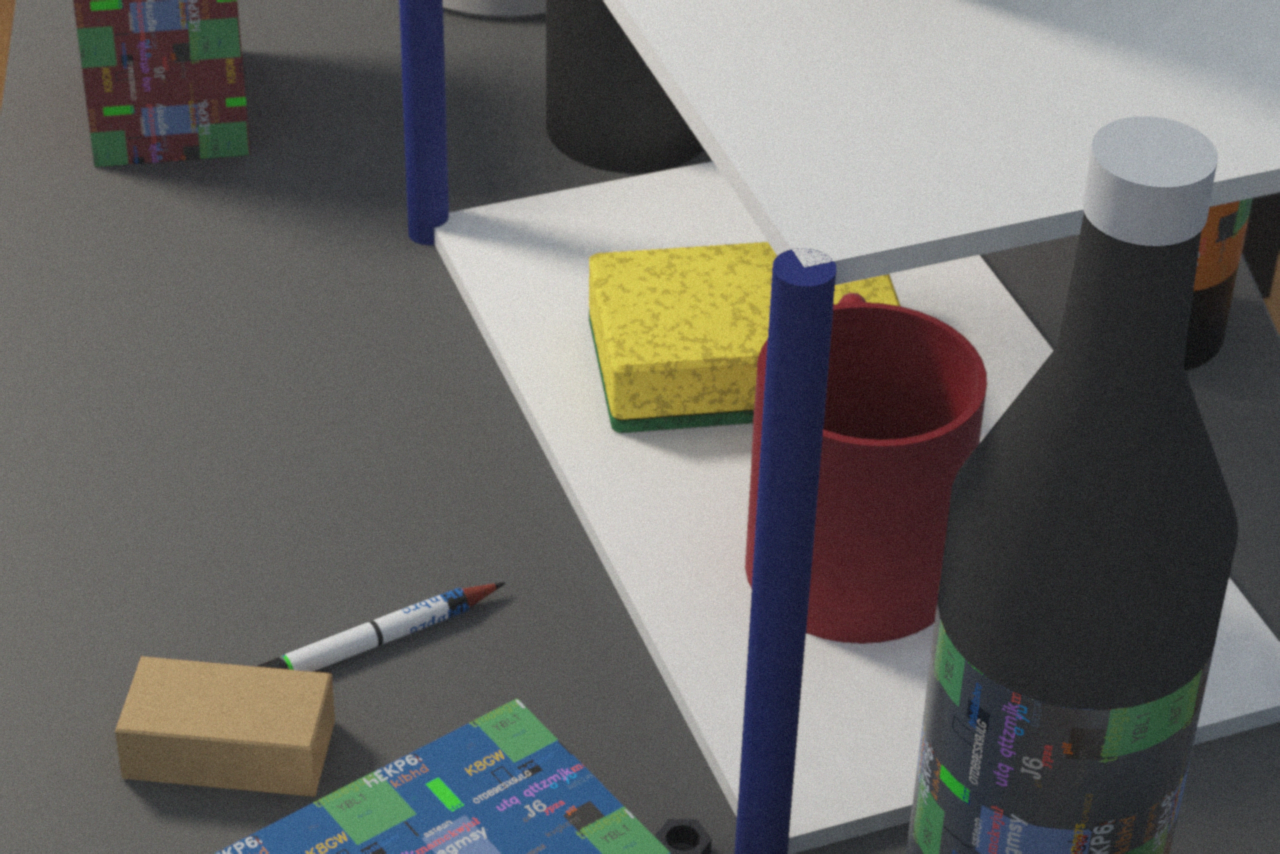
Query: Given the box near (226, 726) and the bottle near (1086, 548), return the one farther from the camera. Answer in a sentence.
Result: Of the pair the box near (226, 726) and the bottle near (1086, 548), the one farther out is the box.
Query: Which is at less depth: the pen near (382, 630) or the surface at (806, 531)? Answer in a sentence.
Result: Between the pen near (382, 630) and the surface at (806, 531), the one more in the foreground is the surface at (806, 531).
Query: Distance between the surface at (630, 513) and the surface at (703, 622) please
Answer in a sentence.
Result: The distance separating the surface at (630, 513) and the surface at (703, 622) is roughly 6.1 cm.
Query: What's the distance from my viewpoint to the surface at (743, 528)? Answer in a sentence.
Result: In camera coordinates, the surface at (743, 528) has a depth of 99.0 cm.
